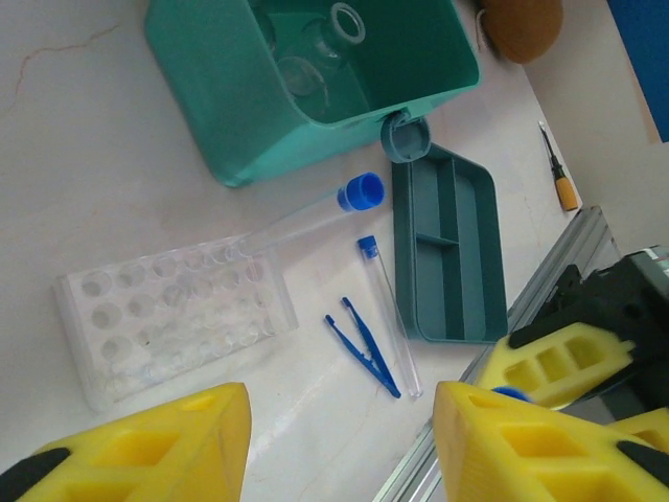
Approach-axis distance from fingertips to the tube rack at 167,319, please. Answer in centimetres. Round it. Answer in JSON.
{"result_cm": 14}
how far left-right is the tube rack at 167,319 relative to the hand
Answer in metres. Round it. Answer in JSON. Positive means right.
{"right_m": -0.11}
